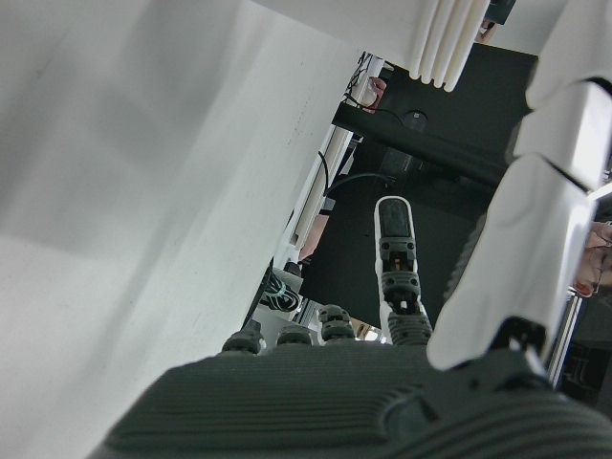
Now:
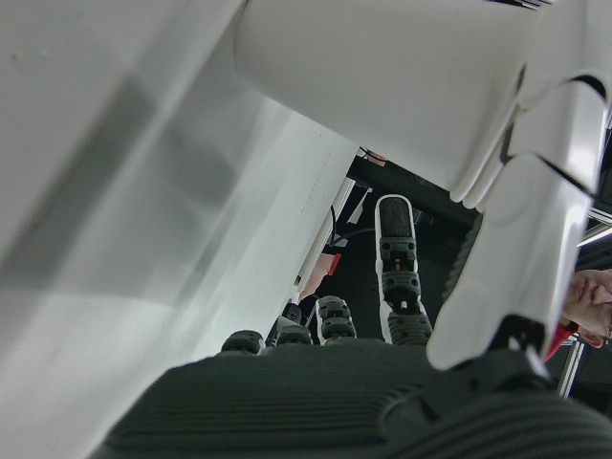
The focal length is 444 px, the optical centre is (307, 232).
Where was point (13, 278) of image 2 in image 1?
[23, 121]
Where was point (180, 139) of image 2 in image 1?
[161, 26]
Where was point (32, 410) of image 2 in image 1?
[46, 263]
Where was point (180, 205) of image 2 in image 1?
[166, 96]
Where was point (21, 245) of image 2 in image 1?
[27, 90]
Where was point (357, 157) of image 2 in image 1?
[345, 104]
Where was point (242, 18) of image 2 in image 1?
out of view
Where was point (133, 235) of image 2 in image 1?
[125, 114]
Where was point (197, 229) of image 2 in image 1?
[185, 128]
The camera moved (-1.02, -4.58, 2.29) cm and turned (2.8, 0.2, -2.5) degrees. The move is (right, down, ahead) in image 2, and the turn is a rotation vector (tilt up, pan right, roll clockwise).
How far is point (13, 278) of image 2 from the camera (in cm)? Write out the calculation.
Same point in image 1: (23, 121)
Lens distortion: small
Without the rotation = (23, 121) rotated by (-2.8, -0.2, 2.5) degrees = (29, 131)
Shift in y = 131 − 278 = -147 px
Pixels from centre = 131 − 232 = -101 px
Depth = (focal length × move down − pixels from centre × move ahead) ÷ shift = (444 × (-4.58) − (-101) × 2.29) ÷ (-147) = (-2033.52 − (-231.29)) ÷ (-147) = -1802.23 ÷ (-147) = 12.3 cm
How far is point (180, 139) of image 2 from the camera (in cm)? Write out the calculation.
Same point in image 1: (161, 26)
Lens distortion: small
Without the rotation = (161, 26) rotated by (-2.8, -0.2, 2.5) degrees = (171, 46)
Shift in y = 46 − 139 = -93 px
Pixels from centre = 46 − 232 = -186 px
Depth = (focal length × move down − pixels from centre × move ahead) ÷ shift = (444 × (-4.58) − (-186) × 2.29) ÷ (-93) = (-2033.52 − (-425.94)) ÷ (-93) = -1607.58 ÷ (-93) = 17.3 cm
